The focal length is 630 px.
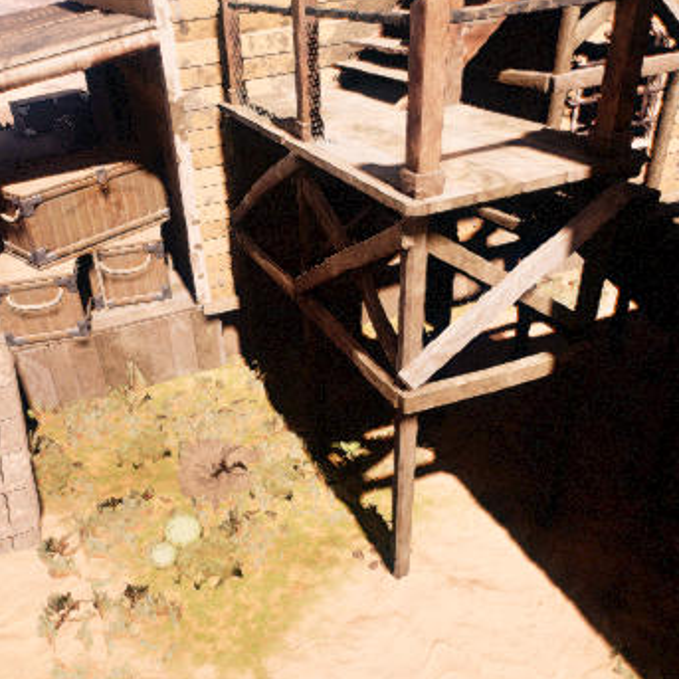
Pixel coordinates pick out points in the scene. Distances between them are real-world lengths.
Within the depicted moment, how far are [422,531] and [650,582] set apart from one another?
1791 mm

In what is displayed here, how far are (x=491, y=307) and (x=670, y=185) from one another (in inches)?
294

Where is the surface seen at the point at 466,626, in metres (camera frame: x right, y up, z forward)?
(0.95, -2.26, 5.23)

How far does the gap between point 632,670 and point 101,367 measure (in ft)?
19.7

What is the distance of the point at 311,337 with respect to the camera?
6024mm

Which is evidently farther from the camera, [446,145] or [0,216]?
[0,216]

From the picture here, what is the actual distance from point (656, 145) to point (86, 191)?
617 cm

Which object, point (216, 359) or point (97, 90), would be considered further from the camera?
point (97, 90)

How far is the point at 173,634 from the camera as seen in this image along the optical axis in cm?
505

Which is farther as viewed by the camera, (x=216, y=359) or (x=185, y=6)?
(x=216, y=359)

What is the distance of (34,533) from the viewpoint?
5829mm

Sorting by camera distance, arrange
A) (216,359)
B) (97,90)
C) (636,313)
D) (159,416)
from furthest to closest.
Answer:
(97,90) → (636,313) → (216,359) → (159,416)

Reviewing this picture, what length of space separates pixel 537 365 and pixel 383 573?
227 centimetres

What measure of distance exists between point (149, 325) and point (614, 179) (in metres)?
5.25

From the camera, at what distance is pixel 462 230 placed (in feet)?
29.9

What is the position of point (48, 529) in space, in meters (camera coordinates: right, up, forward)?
(-2.91, -1.90, 5.93)

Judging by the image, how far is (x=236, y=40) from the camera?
6.26 meters

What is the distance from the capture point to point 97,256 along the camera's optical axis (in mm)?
7396

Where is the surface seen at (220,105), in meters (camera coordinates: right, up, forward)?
(-1.29, 2.49, 6.61)

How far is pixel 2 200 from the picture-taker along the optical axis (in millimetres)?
6771

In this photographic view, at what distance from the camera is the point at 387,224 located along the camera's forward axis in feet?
24.2

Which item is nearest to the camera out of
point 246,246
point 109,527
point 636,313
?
point 109,527

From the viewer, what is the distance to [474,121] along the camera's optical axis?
17.3 feet
